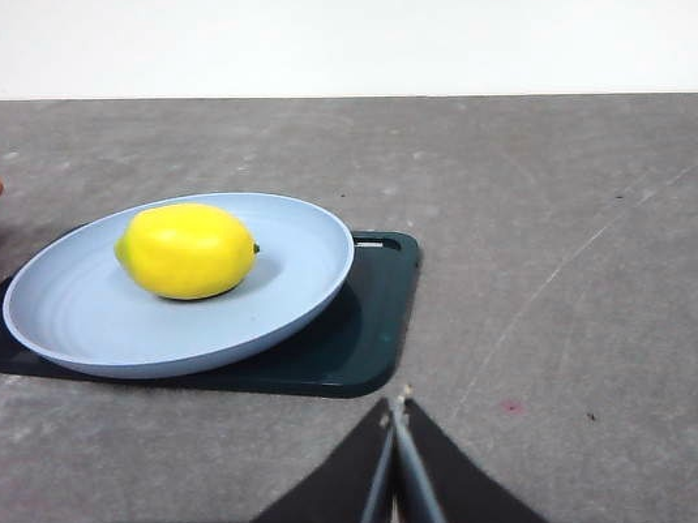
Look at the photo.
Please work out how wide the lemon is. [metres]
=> approx. 0.075 m
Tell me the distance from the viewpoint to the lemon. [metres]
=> approx. 0.330 m
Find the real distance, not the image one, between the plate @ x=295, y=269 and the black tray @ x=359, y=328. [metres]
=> approx. 0.069 m
